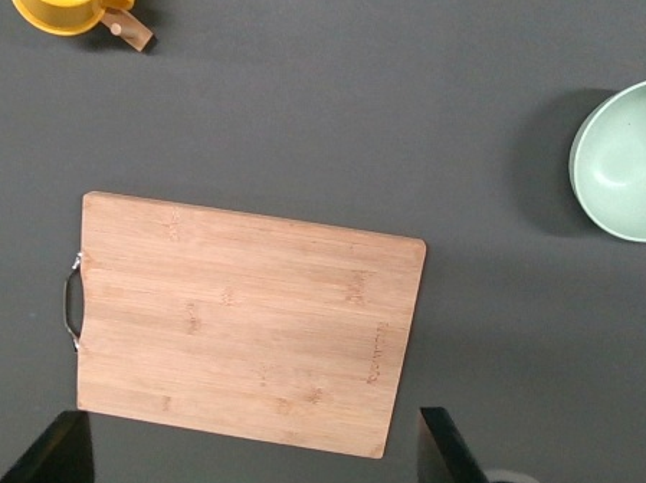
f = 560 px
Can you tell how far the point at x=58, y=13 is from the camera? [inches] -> I'd estimate 15.9 inches.
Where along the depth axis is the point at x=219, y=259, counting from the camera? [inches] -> Its depth is about 21.0 inches.
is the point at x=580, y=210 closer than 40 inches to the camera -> yes
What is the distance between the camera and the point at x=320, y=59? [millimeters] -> The depth is 498 millimeters.
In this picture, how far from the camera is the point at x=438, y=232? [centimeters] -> That's 53.6 centimeters.
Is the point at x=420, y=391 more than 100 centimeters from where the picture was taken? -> no
